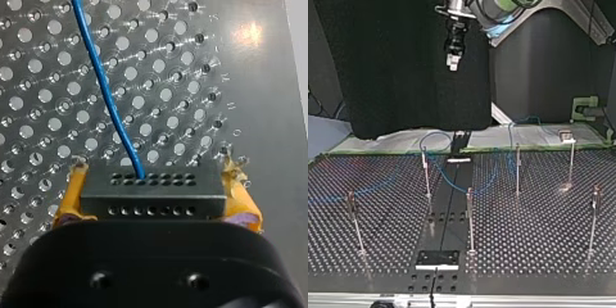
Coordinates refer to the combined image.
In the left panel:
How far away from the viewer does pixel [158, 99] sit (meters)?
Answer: 0.265 m
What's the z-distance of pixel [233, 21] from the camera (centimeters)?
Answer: 25.7 cm
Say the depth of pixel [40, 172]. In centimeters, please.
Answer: 26.9 cm
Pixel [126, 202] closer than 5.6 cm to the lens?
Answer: no
